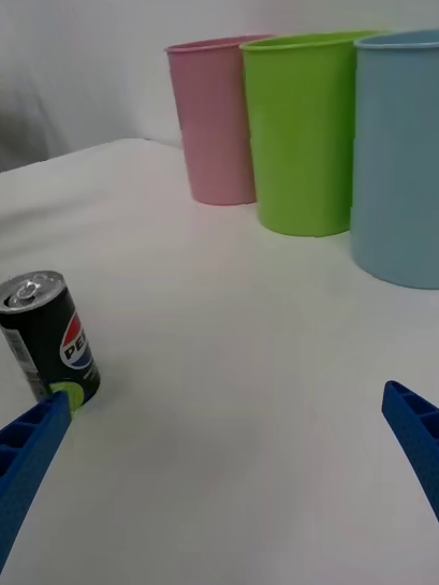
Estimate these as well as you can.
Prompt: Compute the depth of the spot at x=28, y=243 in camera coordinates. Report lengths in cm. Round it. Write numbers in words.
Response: sixty-one centimetres

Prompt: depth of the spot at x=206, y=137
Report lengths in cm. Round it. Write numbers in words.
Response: sixty centimetres

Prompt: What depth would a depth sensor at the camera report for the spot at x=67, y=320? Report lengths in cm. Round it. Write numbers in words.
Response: thirty centimetres

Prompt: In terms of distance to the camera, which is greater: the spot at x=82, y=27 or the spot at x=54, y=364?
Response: the spot at x=82, y=27

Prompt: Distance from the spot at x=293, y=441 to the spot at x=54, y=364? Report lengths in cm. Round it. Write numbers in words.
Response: eighteen centimetres

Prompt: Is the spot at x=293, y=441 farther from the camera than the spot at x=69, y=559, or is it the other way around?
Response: the spot at x=293, y=441

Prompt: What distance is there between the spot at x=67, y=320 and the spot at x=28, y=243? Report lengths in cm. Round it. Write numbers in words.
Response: thirty-six centimetres

